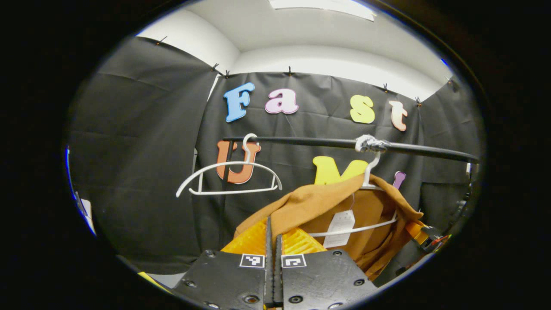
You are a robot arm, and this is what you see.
Taking 30 cm as the threshold, is the brown garment at (368, 213) beyond it from the camera?
no

What's the depth of point (229, 110) in this frame? Round it. Tell me briefly.
Roughly 85 cm from the viewpoint.

Can you see the black rail?
yes

Estimate the true distance between point (174, 102) and point (226, 147). Round it. Tell me briefly.
roughly 52 cm

